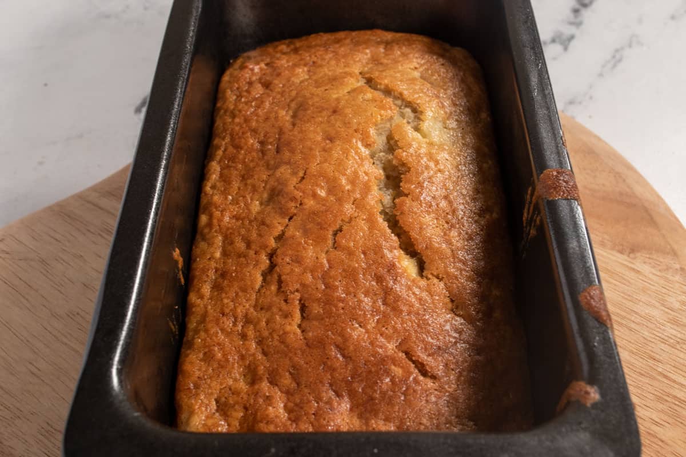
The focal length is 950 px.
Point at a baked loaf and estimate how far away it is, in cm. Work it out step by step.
Position in the image: (352, 247)
Endpoints: (349, 428), (357, 33)
Span in pixels = √((357 − 349)² + (428 − 33)²) = 395 px
Actual span ≈ 14.5 cm
Depth = focal length × actual span ÷ span in pixels = 950 × 14.5 ÷ 395 = 34.9 cm
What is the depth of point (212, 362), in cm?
33.3
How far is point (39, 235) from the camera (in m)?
0.43
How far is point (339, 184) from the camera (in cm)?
36.1
